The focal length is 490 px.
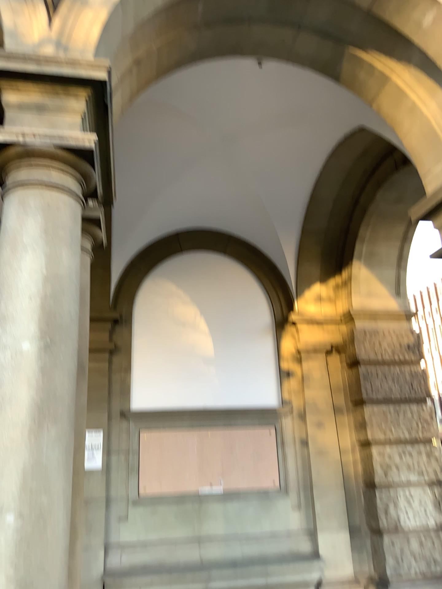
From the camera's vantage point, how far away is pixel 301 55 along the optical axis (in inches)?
161

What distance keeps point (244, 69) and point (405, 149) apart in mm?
1585

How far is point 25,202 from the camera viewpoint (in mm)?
2207

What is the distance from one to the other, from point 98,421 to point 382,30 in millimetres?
3418

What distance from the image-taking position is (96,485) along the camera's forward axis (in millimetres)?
2578

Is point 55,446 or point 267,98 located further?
point 267,98

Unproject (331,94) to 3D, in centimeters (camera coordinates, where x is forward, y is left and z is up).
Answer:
(451, -103, 179)

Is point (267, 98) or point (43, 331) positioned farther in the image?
point (267, 98)

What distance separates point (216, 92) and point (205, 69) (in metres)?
0.33

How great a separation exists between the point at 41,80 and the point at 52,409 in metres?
1.56

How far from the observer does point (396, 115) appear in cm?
400

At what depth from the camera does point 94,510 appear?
2.51m

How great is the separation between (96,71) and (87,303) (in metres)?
1.31

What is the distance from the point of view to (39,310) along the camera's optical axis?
201 cm

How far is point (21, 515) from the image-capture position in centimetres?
177

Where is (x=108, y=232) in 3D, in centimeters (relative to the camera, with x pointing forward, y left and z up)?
(310, 71, 35)

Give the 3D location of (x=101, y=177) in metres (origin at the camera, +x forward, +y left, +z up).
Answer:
(2.79, 0.68, 0.64)

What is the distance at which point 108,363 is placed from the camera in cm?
286

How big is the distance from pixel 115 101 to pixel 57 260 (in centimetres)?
176

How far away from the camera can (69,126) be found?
2387 mm
